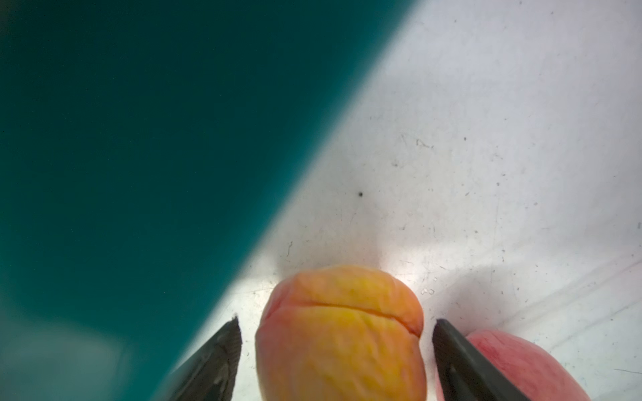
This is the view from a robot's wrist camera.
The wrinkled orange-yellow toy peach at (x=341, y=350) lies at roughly 2.8 inches from the camera.
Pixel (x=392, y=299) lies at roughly 3.3 inches from the camera.
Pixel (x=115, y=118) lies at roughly 3.8 inches from the camera.
